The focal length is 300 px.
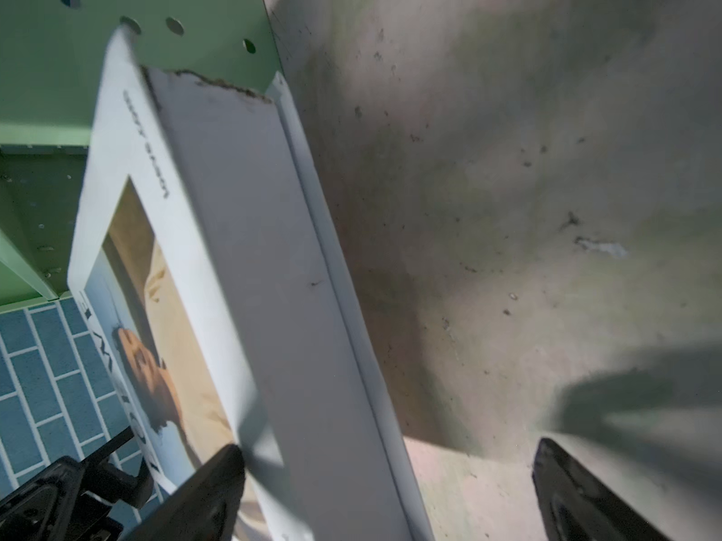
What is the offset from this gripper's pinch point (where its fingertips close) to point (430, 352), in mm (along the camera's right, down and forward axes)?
(25, -21, 38)

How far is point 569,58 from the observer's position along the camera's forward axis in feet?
0.245

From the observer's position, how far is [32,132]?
4.00 inches

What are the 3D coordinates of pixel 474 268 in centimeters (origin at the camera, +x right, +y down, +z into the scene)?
(4.1, 0.0, 10.6)

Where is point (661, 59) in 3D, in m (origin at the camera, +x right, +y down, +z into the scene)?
(0.065, -0.043, 0.063)

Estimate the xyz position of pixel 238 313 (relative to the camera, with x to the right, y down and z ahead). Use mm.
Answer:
(-31, 10, 79)

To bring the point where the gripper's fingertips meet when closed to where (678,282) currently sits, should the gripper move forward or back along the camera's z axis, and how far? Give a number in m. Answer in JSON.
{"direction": "back", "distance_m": 0.025}

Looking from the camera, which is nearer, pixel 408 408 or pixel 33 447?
pixel 408 408

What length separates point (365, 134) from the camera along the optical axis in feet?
0.423

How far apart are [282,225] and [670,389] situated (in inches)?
4.44

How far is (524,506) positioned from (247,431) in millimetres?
109

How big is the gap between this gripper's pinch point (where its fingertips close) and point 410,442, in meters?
0.072

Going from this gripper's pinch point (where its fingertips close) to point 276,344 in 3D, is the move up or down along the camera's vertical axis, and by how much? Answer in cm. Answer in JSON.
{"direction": "up", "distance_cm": 3.5}

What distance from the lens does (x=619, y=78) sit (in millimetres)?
68

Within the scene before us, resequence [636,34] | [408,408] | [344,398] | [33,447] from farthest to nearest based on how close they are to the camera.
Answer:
[33,447] → [408,408] → [344,398] → [636,34]

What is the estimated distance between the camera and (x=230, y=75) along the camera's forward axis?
0.141 metres

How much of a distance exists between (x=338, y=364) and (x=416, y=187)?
0.220 ft

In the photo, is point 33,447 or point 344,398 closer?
point 344,398

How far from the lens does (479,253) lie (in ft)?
0.339

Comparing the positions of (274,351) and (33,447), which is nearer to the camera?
(274,351)

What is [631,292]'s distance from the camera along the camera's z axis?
2.92 inches

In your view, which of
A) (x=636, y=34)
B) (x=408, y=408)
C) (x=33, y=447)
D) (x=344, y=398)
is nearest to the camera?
(x=636, y=34)

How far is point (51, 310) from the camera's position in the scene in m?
0.633

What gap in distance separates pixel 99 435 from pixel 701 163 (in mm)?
877

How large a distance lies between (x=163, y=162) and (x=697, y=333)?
0.135m

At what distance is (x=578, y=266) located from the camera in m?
0.082

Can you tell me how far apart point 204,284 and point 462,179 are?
0.275 feet
